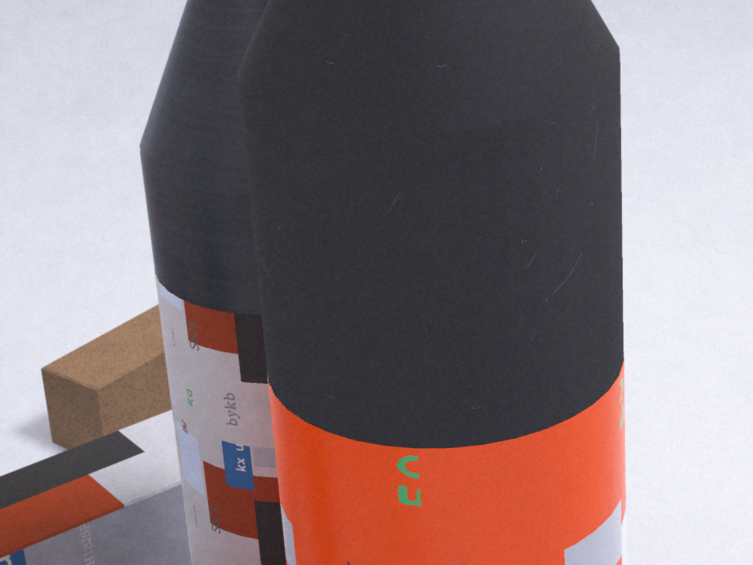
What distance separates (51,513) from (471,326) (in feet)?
0.850

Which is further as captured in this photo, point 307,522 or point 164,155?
point 164,155

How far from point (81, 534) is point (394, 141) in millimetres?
274

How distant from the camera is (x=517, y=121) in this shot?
1.400 ft

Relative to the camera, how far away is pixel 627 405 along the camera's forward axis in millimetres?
777

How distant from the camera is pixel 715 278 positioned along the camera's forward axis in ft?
2.850

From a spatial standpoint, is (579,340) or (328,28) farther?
(579,340)

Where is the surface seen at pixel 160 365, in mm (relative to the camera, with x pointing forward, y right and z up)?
(770, -83, -32)

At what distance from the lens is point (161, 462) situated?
685 millimetres

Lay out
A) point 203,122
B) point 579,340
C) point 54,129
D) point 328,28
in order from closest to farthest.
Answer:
1. point 328,28
2. point 579,340
3. point 203,122
4. point 54,129

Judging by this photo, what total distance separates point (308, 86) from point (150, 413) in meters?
0.359

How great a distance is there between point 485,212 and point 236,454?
153 mm

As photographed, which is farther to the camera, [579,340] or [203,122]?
[203,122]

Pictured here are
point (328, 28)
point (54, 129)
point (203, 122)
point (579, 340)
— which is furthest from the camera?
point (54, 129)

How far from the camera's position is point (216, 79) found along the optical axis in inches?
20.47

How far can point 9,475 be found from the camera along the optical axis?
2.242 feet

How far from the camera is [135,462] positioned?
686 millimetres

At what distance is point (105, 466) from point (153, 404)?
8.9 centimetres

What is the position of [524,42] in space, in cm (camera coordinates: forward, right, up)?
(42.9, 3.2, 5.1)

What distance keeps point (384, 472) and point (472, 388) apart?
30 mm

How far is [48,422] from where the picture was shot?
794mm

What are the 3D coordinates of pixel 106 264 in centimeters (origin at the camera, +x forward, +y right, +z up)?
(92.3, -12.4, 0.8)

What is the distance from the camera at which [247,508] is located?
0.565 meters
